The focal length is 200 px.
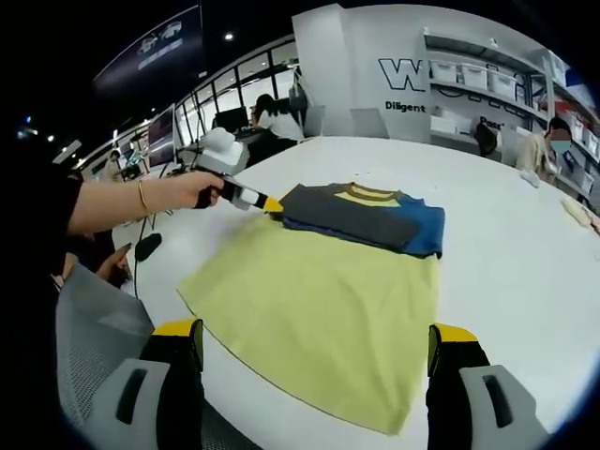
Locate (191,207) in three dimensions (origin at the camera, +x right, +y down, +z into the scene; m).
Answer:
(-0.196, -0.045, 0.281)

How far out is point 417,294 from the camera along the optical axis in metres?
0.215

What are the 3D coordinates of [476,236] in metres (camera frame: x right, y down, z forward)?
(0.306, 0.004, 0.271)

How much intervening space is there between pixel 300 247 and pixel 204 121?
5.679m

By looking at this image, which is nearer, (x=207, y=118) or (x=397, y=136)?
(x=397, y=136)

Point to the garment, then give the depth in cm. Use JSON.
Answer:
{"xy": [356, 217], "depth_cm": 35.8}

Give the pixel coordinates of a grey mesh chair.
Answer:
(94, 337)

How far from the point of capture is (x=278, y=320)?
22.0 centimetres

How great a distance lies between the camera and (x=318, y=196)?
1.466ft

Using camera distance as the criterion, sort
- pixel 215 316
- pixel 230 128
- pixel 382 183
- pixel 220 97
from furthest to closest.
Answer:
pixel 220 97 → pixel 230 128 → pixel 382 183 → pixel 215 316

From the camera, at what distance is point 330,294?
9.47 inches

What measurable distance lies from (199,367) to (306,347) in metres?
0.140

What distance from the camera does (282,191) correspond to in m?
0.513

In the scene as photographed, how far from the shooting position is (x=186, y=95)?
12.209 feet

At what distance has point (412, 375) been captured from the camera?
5.52 inches

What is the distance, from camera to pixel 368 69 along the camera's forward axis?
69.48 inches

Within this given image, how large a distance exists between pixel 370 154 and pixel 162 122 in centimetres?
84.8

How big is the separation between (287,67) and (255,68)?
0.800m

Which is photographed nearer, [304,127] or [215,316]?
[215,316]
